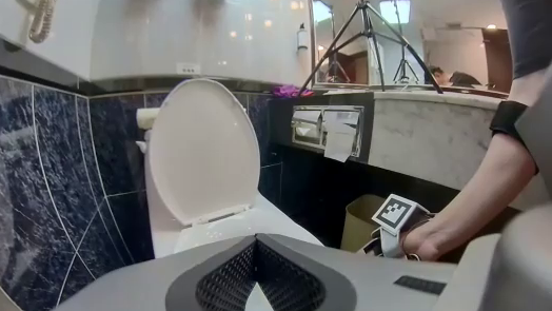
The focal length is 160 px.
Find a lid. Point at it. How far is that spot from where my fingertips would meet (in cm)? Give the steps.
Where the fingertips would meet: at (265, 228), depth ≈ 11.0 cm
Lid: at (202, 149), depth ≈ 48.1 cm
Forward = object depth − fingertip depth = 48.1 − 11.0 = 37.1 cm
Right of the fingertips ≈ -16.9 cm
Down from the fingertips ≈ -7.3 cm
Total distance = √(forward² + right² + down²) = √(37.1² + (-16.9)² + (-7.3)²) = 41.4 cm
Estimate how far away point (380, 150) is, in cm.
40.5
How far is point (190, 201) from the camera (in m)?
0.452
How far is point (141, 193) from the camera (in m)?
0.602
